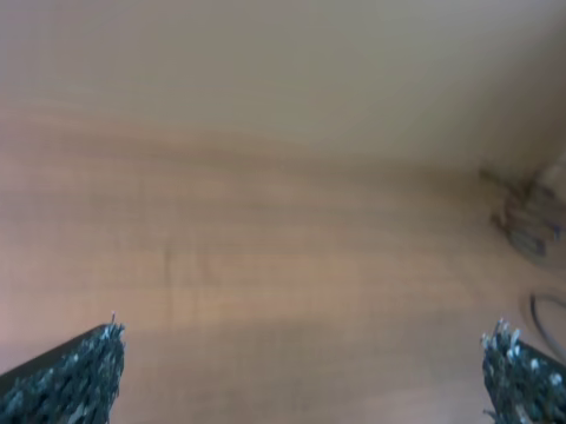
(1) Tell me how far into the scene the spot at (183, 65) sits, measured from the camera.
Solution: about 56.9cm
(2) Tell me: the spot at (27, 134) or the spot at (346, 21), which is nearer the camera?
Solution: the spot at (27, 134)
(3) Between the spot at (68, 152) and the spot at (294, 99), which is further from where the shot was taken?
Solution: the spot at (294, 99)
